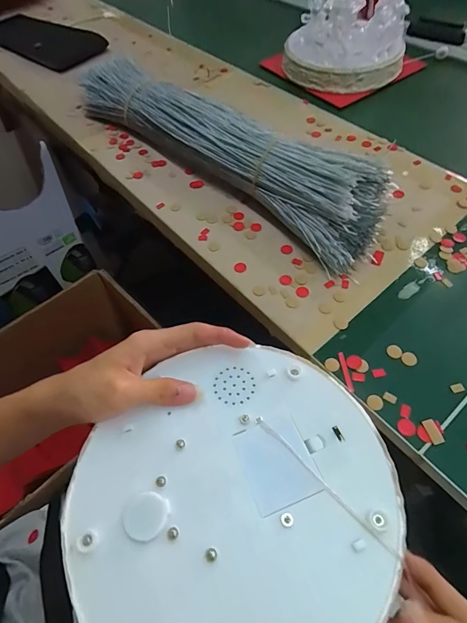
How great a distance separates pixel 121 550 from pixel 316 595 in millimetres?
117

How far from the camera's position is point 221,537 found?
215mm

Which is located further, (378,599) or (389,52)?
(389,52)

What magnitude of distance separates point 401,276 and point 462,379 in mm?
122

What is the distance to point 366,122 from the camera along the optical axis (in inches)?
24.13

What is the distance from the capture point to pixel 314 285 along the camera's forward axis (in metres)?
0.382

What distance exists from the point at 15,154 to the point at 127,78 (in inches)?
21.04

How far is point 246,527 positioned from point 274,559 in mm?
23

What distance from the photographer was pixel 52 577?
0.348 metres

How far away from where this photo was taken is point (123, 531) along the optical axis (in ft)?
0.718

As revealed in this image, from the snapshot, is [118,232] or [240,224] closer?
[240,224]

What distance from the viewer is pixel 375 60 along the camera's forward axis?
57.3 cm

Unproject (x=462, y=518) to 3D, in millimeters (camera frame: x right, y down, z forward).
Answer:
(462, 416, 708)

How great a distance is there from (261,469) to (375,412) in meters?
0.127

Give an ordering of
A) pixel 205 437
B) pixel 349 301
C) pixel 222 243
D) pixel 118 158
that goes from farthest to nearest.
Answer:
1. pixel 118 158
2. pixel 222 243
3. pixel 349 301
4. pixel 205 437

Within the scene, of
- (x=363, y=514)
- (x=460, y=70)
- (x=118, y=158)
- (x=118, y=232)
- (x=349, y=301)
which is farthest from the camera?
(x=118, y=232)

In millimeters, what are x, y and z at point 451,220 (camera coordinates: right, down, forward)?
(263, -109, 423)

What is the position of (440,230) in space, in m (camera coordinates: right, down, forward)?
(0.245, -0.096, 0.417)

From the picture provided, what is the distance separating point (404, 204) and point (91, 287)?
25.33 inches

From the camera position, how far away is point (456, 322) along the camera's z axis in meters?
0.350

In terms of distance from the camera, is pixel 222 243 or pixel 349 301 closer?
pixel 349 301

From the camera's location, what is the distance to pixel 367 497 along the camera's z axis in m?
0.222

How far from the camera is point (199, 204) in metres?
0.458
